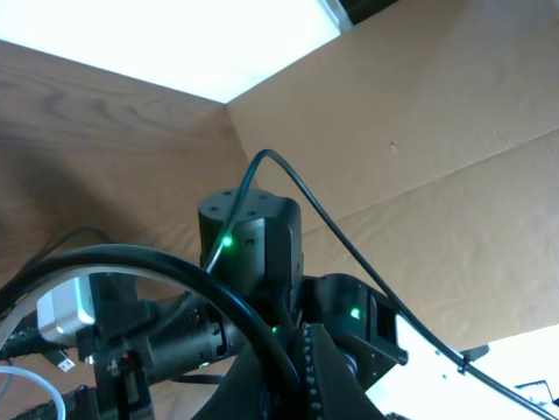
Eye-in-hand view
**Is pixel (557, 61) less than 50 cm away from where the picture was taken? Yes or no?**
No

**In this picture, how far from the camera is pixel (33, 341), in centimeters? Number only.**
26.5

**Is the camera closer to pixel (474, 313) than to pixel (61, 142)? Yes or no?**
No

**please estimate depth for pixel (473, 329)
(in centimeters) Number only.**
87.1

**Roughly how far is pixel (473, 329) from pixel (61, 142) in the actual scene, in centimeters? Number only.**
91.0

**Who's closer to the camera, pixel (532, 252) or pixel (57, 336)?**
pixel (57, 336)

**What's the length of the vector from pixel (557, 61) to pixel (474, 313), in centimeters? Number only.**
57.0

